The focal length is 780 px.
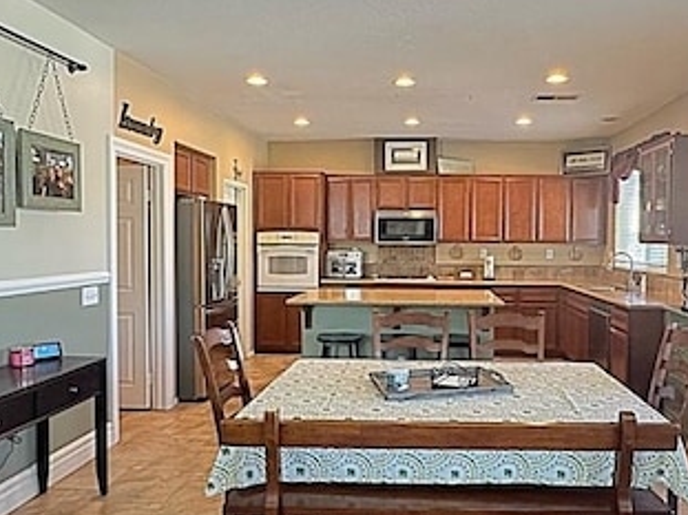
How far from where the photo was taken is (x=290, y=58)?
531 centimetres

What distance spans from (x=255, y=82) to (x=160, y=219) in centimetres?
131

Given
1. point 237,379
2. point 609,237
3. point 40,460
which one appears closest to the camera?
point 237,379

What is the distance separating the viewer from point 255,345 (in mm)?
9166

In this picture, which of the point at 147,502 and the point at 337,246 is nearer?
the point at 147,502

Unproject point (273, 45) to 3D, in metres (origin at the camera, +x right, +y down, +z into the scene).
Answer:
(-0.43, -1.33, 4.95)

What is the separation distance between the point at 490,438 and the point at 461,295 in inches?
181

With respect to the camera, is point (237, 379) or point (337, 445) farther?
point (237, 379)

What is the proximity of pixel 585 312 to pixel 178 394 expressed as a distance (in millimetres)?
4054

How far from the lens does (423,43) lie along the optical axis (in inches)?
188

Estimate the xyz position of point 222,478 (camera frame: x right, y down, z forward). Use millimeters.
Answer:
(-408, 752, 2687)

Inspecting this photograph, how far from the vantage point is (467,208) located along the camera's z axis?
9235 mm

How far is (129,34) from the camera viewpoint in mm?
4787

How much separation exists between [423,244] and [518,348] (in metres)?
5.49

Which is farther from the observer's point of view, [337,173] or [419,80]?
[337,173]

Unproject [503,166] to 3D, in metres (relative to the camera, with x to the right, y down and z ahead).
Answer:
(1.97, -1.11, 9.49)

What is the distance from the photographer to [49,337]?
4.37m

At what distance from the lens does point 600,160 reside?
8.94 metres

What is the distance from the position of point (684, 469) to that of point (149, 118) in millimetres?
4466

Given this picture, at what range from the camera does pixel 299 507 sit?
2.66m

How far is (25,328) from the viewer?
13.6 feet

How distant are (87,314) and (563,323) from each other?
214 inches

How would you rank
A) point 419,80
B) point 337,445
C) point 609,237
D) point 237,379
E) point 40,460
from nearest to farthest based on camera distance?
point 337,445 < point 237,379 < point 40,460 < point 419,80 < point 609,237
